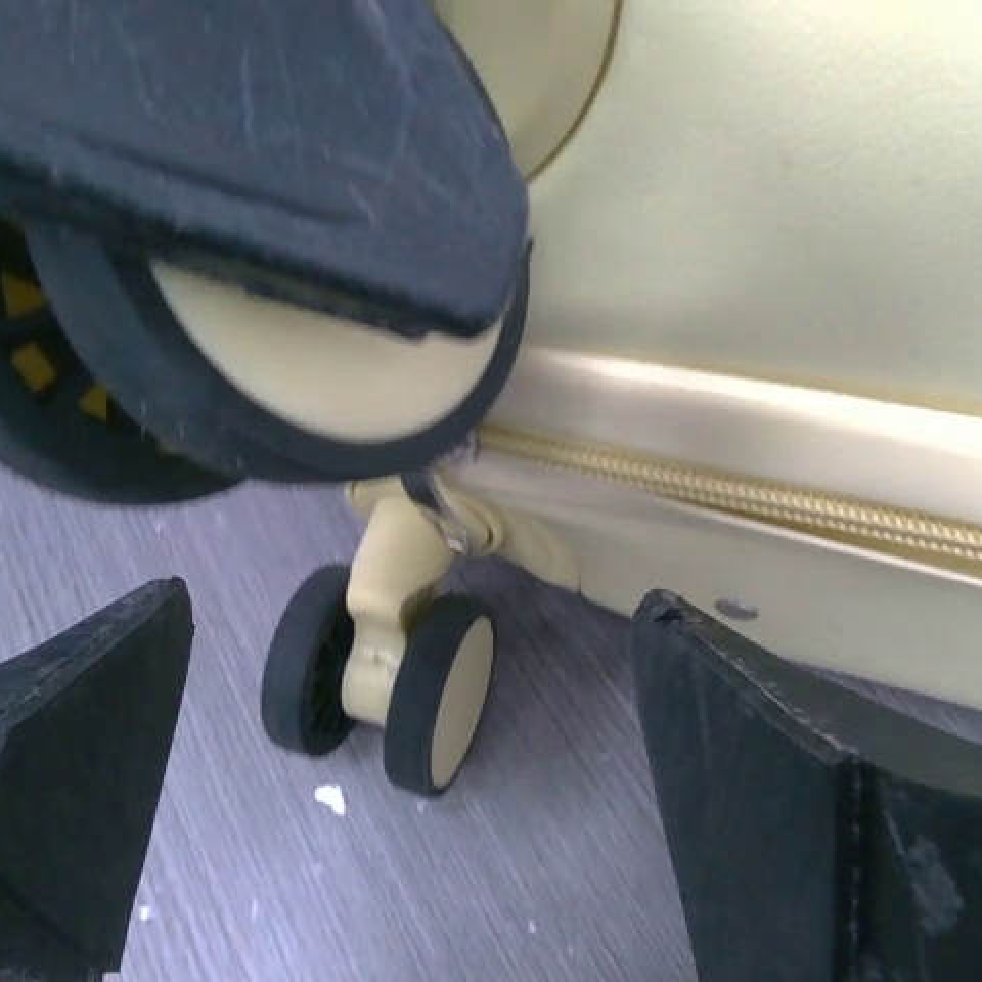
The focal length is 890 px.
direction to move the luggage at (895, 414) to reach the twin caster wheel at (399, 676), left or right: left
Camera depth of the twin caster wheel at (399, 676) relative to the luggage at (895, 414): farther.
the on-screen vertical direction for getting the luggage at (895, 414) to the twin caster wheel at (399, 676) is down
